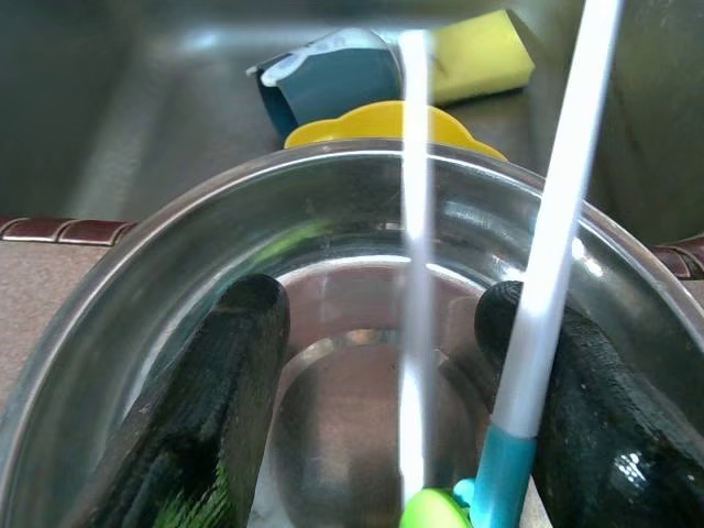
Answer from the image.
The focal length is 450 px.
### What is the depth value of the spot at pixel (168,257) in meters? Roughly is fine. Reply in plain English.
Roughly 0.12 m.

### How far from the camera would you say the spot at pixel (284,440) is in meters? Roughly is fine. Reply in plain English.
Close to 0.12 m.

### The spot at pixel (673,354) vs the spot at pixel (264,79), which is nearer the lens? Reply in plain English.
Closer: the spot at pixel (673,354)

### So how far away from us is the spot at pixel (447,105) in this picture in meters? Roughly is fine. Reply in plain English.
I'd estimate 0.36 m.

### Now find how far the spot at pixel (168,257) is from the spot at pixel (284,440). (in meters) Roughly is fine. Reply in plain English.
I get 0.06 m.

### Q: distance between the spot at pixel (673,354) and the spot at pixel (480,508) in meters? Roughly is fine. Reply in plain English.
Just about 0.05 m.

